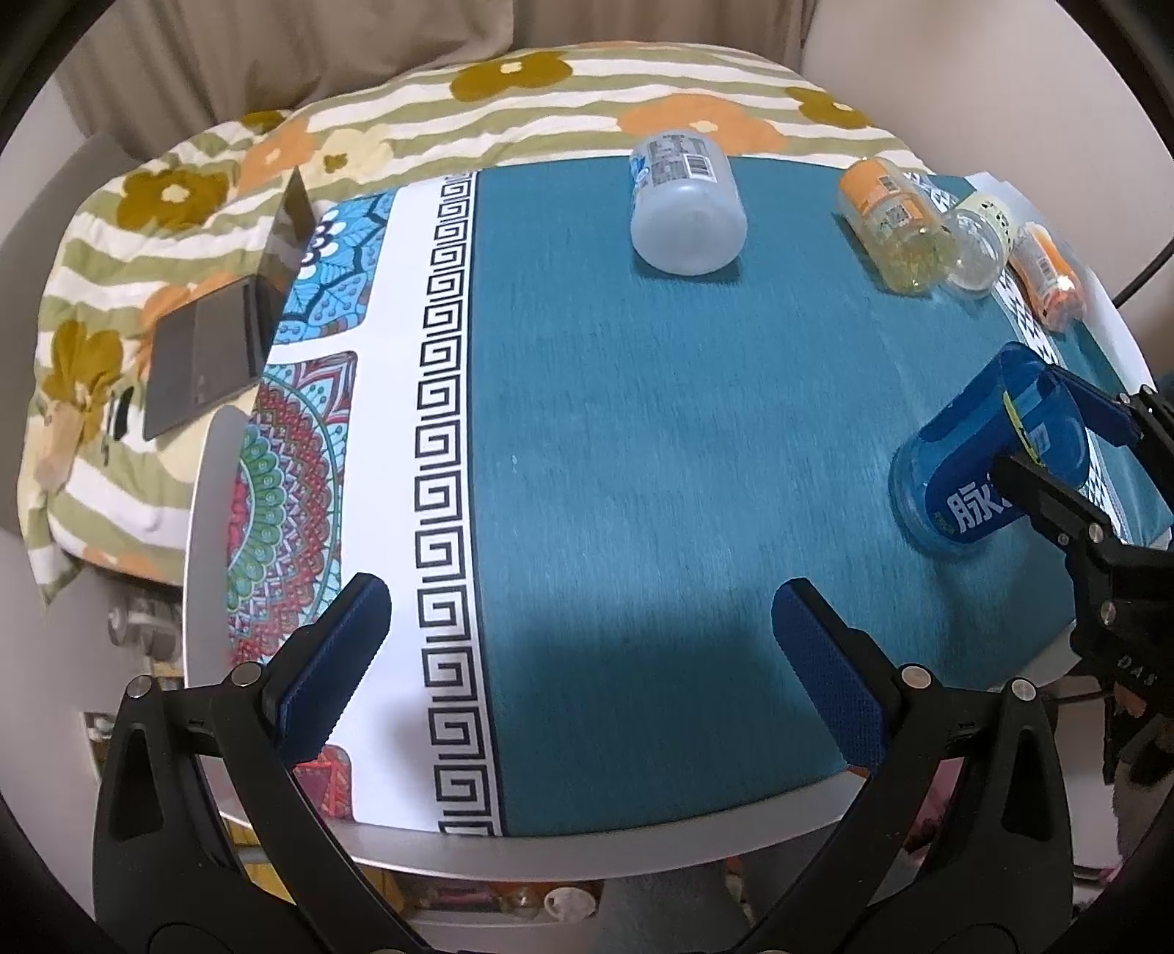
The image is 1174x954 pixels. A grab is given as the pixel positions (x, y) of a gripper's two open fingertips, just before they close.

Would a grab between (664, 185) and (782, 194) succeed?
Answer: No

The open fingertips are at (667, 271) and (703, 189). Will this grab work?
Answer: No

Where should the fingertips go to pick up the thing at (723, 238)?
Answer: [[613, 197], [743, 203]]

